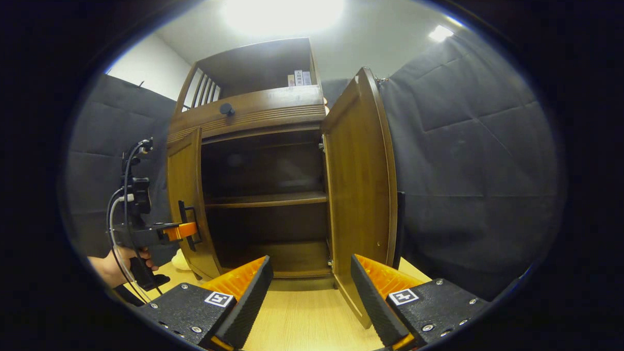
From the viewpoint, the spot at pixel column 339, row 241 is farther than the spot at pixel column 352, row 178 by approximately 104 mm.
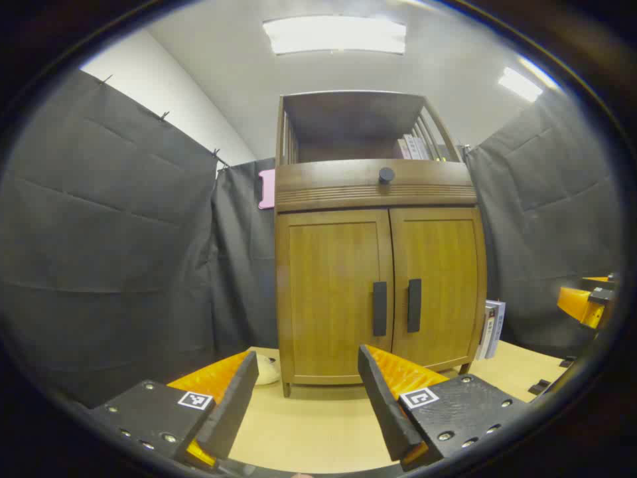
From the viewpoint, the spot at pixel column 162, row 374 is farther than the spot at pixel column 475, row 263 by approximately 99 mm.
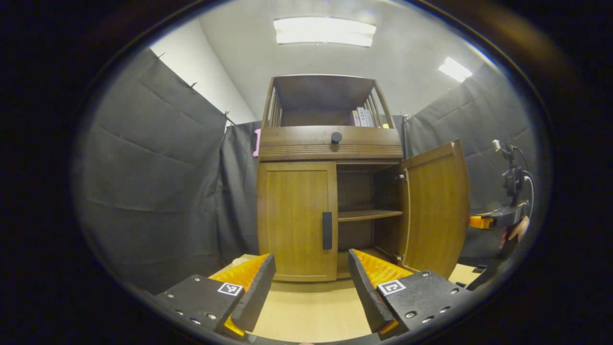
From the viewpoint, the spot at pixel column 210, row 153 is farther than the spot at pixel column 346, row 154 by approximately 489 mm.
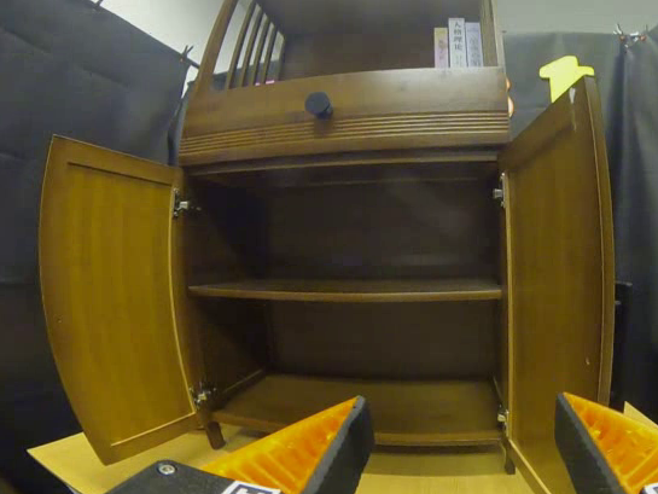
From the viewpoint, the spot at pixel column 391, row 191 is farther than the round knob at column 319, row 103 by approximately 351 mm.
